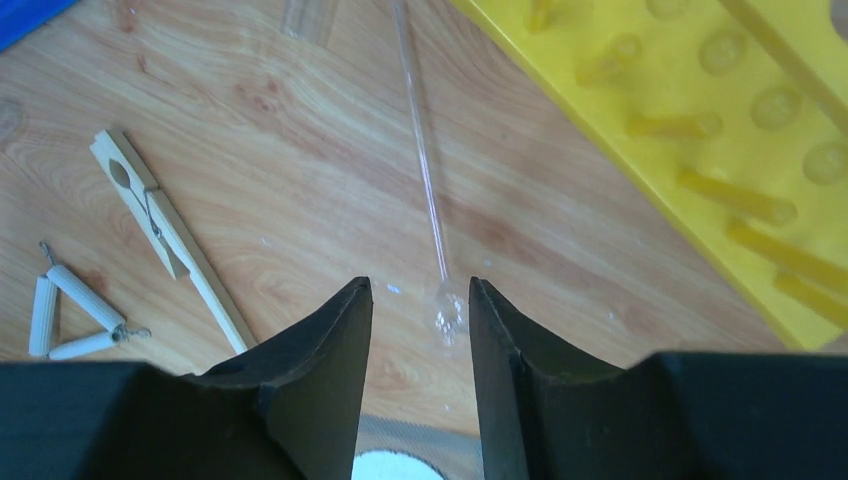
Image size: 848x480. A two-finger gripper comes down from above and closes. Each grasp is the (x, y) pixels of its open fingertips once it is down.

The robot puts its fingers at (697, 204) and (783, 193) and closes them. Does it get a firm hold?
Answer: No

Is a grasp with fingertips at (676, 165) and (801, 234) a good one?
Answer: No

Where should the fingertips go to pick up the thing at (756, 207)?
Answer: [[718, 233], [761, 163]]

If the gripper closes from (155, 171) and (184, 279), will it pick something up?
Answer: No

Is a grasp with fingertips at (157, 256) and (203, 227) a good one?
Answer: Yes

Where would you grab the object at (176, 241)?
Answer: [[134, 252], [208, 199]]

